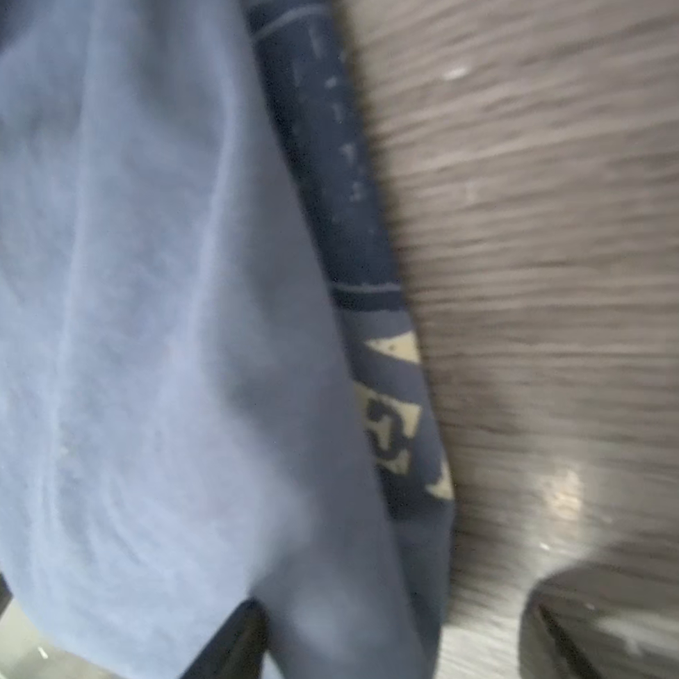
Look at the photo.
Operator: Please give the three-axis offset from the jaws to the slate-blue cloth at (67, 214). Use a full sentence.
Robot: My fingers reach the slate-blue cloth once I move 5.6 centimeters to the left, 7.2 centimeters up and 2.2 centimeters forward.
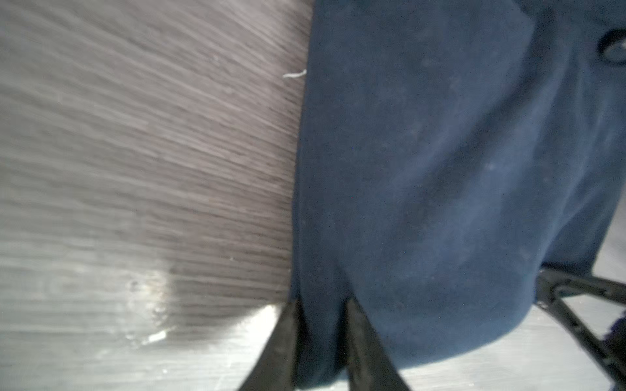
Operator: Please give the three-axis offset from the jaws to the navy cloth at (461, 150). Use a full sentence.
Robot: My fingers reach the navy cloth once I move 6.5 centimeters to the right, 5.8 centimeters up and 3.2 centimeters forward.
